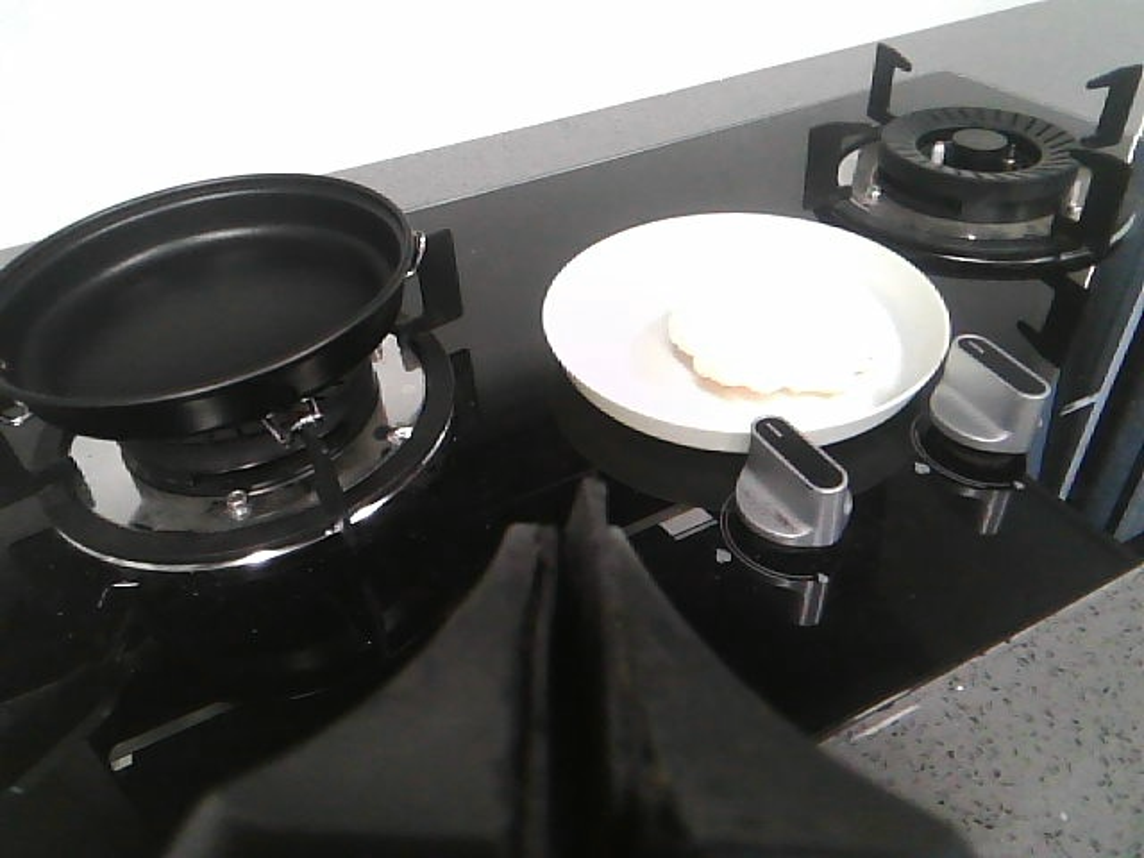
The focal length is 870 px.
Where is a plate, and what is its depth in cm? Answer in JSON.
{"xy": [610, 302], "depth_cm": 43.6}
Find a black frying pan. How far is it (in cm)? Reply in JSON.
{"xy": [192, 308], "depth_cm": 36.9}
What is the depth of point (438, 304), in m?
0.423
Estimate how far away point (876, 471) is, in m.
0.351
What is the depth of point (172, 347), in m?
0.347
